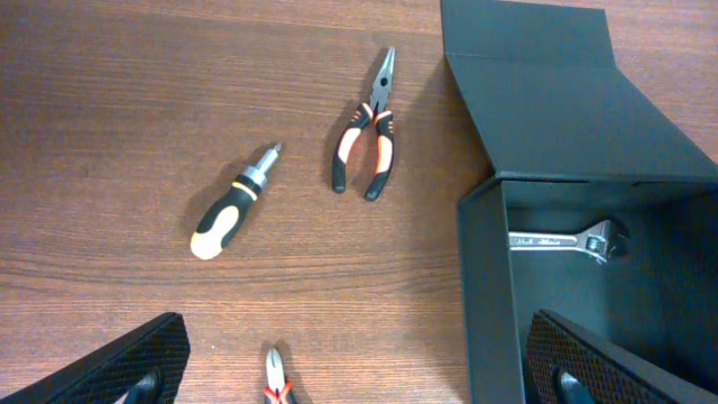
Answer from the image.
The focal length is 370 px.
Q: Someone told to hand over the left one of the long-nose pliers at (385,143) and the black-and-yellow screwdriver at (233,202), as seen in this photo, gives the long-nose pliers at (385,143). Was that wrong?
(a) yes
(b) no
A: a
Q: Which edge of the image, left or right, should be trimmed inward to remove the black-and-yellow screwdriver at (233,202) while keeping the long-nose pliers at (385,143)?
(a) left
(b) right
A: a
